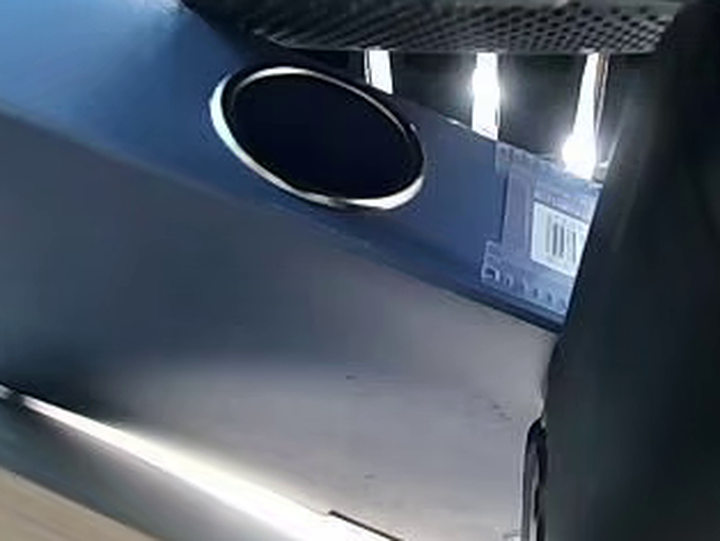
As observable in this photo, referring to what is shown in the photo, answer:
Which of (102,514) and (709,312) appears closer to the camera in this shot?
(709,312)

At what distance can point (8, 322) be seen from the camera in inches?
5.85

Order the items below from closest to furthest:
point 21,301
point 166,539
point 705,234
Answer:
point 705,234 < point 21,301 < point 166,539

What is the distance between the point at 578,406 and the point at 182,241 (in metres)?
0.06

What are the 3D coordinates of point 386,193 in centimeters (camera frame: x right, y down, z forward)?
(0.3, -1.0, 8.5)

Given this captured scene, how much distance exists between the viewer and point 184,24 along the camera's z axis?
0.10 m

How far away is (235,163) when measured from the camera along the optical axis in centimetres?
8.8

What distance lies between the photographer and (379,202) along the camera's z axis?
0.08 meters

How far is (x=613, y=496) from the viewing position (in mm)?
60

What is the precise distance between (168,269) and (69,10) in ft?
0.12

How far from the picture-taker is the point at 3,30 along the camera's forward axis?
0.09 metres

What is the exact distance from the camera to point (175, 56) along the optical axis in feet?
0.31

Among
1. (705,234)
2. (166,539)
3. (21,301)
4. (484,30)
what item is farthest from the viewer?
(166,539)

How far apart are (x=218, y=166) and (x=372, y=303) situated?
0.084 ft

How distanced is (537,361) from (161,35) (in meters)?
0.07

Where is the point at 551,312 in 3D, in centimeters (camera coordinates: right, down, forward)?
(2.3, 0.5, 8.1)

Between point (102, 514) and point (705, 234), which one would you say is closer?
point (705, 234)

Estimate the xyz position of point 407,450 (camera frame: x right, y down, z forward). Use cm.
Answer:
(0.9, 3.4, 13.1)

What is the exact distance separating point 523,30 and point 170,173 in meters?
0.04

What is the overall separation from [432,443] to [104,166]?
0.07 meters

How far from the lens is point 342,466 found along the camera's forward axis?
5.99 inches

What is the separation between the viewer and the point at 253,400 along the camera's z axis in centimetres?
13.7
